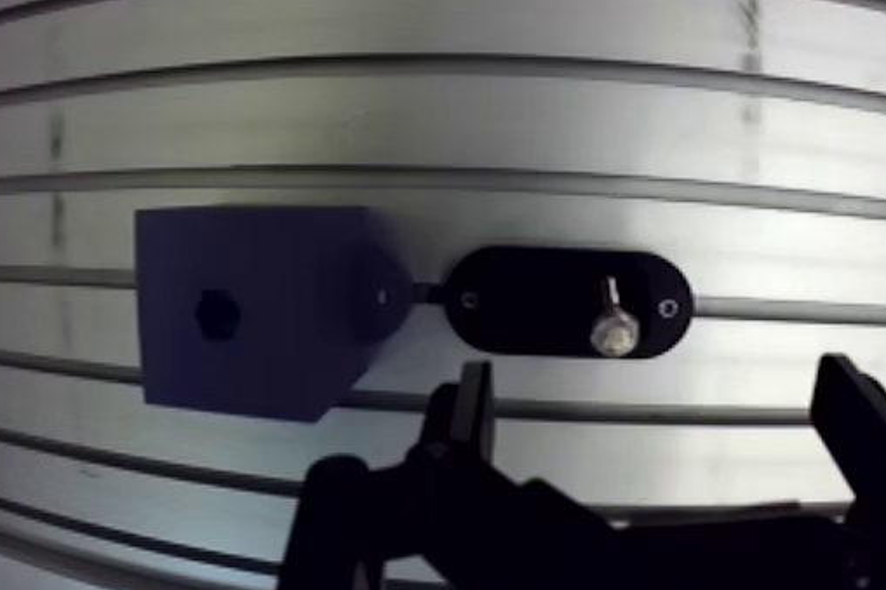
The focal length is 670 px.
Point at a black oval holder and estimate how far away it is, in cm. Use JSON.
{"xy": [563, 301], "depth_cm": 27.6}
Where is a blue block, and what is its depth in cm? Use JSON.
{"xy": [249, 335], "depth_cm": 22.0}
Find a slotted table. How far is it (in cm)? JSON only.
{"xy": [850, 178], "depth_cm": 27.7}
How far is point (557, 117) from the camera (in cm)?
27.6
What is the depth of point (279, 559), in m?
0.31
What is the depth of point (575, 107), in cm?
27.5
